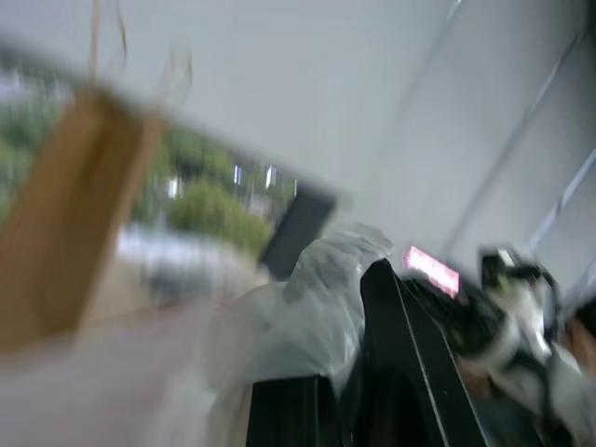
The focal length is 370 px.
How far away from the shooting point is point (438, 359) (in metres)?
0.06

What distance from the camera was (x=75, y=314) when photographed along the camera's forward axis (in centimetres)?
34.7

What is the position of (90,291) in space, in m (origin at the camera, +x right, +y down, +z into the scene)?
(-0.196, 0.063, 0.346)

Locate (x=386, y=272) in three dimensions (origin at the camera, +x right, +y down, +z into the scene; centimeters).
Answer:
(1.8, 1.0, 7.4)

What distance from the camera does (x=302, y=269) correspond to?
77 mm

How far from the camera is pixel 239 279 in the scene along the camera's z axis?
765 mm

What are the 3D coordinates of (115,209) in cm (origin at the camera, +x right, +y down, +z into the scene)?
(-16.7, -1.5, 33.6)

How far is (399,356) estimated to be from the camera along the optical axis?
0.197ft

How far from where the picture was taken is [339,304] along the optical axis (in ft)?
0.22

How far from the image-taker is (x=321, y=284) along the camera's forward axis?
0.07 meters

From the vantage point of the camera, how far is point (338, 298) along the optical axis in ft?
0.22

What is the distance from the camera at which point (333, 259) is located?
0.240ft
